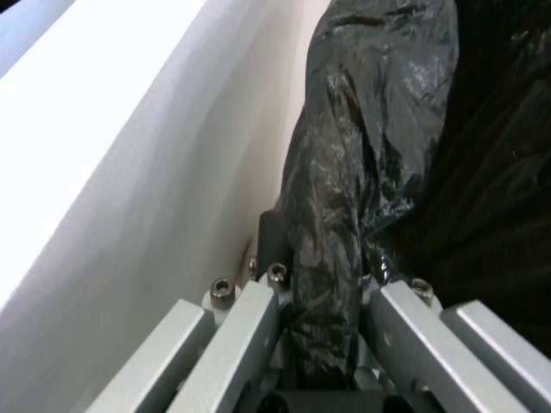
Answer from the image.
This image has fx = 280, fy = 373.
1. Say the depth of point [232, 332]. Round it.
7 centimeters.
